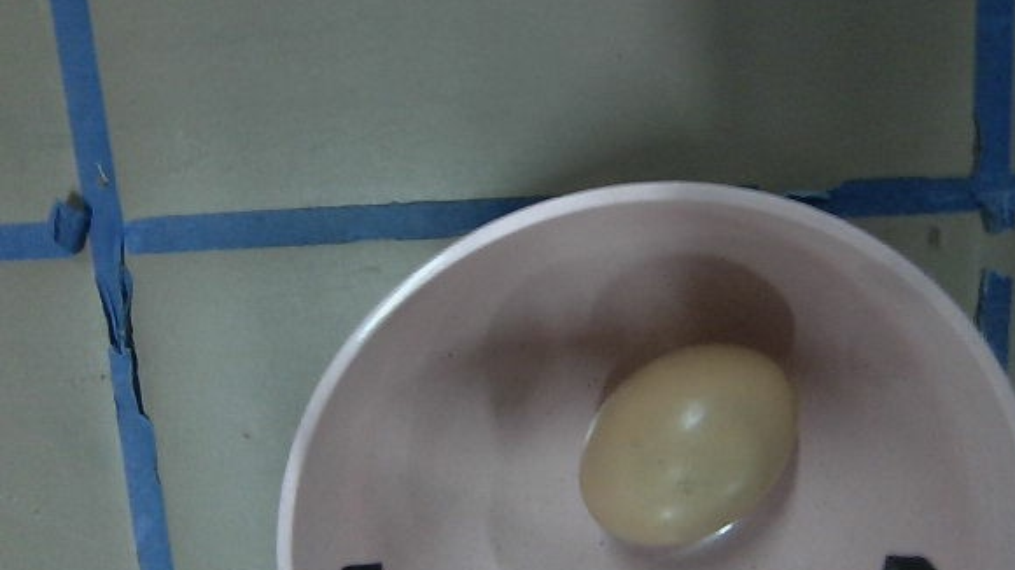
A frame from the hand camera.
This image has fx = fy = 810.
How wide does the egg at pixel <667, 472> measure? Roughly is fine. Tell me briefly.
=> That'd be about 6 centimetres.
